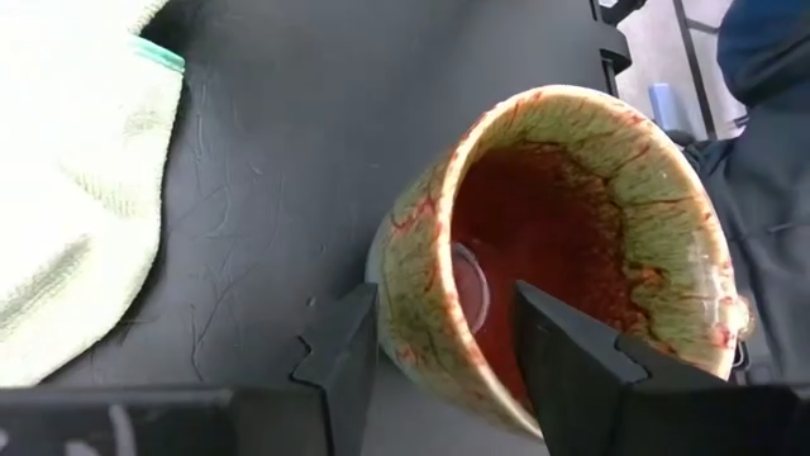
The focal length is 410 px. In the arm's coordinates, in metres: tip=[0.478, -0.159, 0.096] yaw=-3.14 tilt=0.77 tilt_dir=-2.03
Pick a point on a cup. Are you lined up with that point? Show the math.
Cup: pixel (561, 204)
Spot straight below the gripper: (348, 332)
Error right in the picture ≈ 0.065 m
Error up in the picture ≈ 0.048 m
Picture right, in the arm's axes = (cos(yaw), sin(yaw)) = (cos(-3.14), sin(-3.14)) = (-1.000, -0.002)
Picture up, in the arm's axes = (-sin(yaw), cos(yaw)) = (0.002, -1.000)
Move = error right × picture right + error up × picture up = 0.065 × (-1.000, -0.002) + 0.048 × (0.002, -1.000) = (-0.065, -0.048) m
Goal = tip + move = (0.478, -0.159) + (-0.065, -0.048) = (0.413, -0.207) m
Distance to move = √((-0.065)² + (-0.048)²) = 0.081 m
Lined up (within 0.02 m)? 0.081 ≥ 0.02, so no
